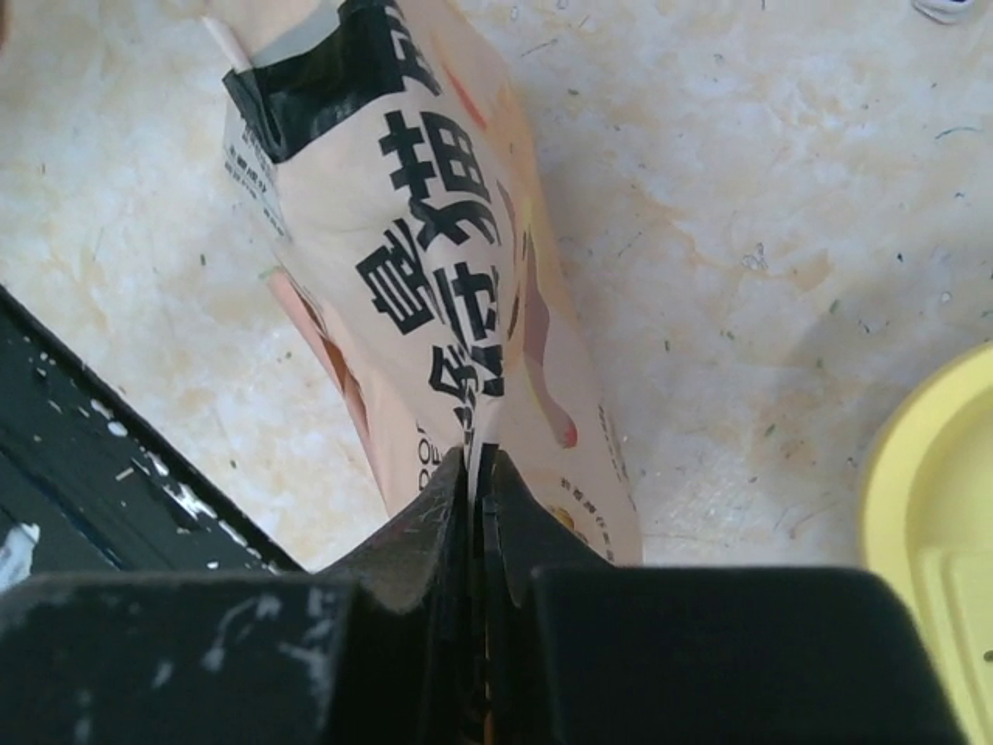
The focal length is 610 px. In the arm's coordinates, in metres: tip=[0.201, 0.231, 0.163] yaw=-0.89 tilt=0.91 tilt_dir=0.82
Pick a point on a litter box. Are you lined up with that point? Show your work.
Litter box: pixel (931, 512)
Spot straight below the gripper: (540, 425)
Offset right in the picture: about 0.131 m
Offset up in the picture: about -0.020 m
Picture right, in the arm's axes = (cos(yaw), sin(yaw)) = (cos(-0.89), sin(-0.89)) = (0.629, -0.777)
Picture up, in the arm's axes = (-sin(yaw), cos(yaw)) = (0.777, 0.629)
Move = offset right * picture right + offset up * picture up = 0.131 * (0.629, -0.777) + (-0.020) * (0.777, 0.629) = (0.067, -0.114) m
Target = tip + move = (0.201, 0.231) + (0.067, -0.114) = (0.268, 0.117) m
Distance to move = sqrt(0.067^2 + (-0.114)^2) = 0.132 m
Lined up (within 0.02 m)? 0.132 >= 0.02, so no
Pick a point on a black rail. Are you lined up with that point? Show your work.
Black rail: pixel (109, 497)
Spot straight below the gripper: (540, 425)
Offset right in the picture: about -0.245 m
Offset up in the picture: about -0.045 m
Picture right, in the arm's axes = (cos(yaw), sin(yaw)) = (cos(-0.89), sin(-0.89)) = (0.629, -0.777)
Picture up, in the arm's axes = (-sin(yaw), cos(yaw)) = (0.777, 0.629)
Move = offset right * picture right + offset up * picture up = -0.245 * (0.629, -0.777) + (-0.045) * (0.777, 0.629) = (-0.189, 0.162) m
Target = tip + move = (0.201, 0.231) + (-0.189, 0.162) = (0.012, 0.393) m
Distance to move = sqrt((-0.189)^2 + 0.162^2) = 0.249 m
Lined up (within 0.02 m)? 0.249 >= 0.02, so no
